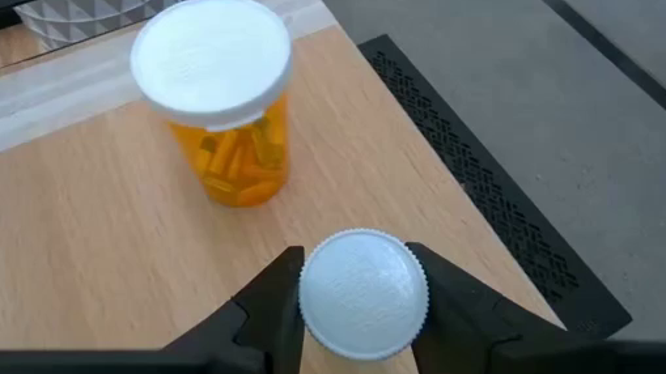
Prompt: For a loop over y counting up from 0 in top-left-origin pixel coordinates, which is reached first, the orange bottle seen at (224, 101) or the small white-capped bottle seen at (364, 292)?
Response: The orange bottle.

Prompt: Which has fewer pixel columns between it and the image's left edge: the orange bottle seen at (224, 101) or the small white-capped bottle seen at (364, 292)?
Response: The orange bottle.

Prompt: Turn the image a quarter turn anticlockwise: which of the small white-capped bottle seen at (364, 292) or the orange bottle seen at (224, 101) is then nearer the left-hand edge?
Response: The orange bottle.

